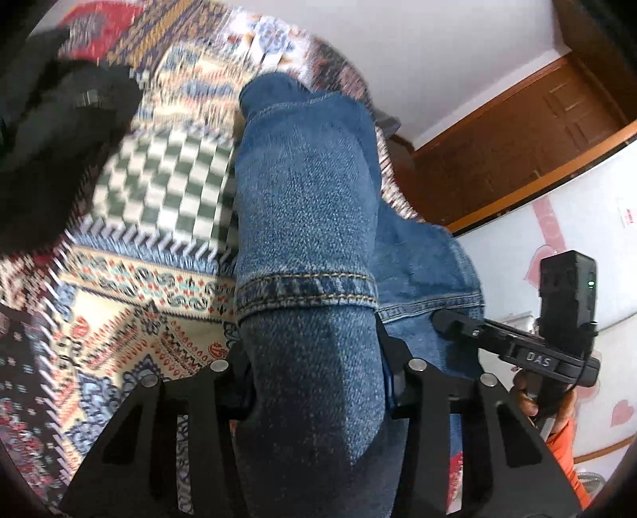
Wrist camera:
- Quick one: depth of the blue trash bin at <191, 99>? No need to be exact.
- not in frame
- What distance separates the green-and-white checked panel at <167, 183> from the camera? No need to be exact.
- ~15 cm
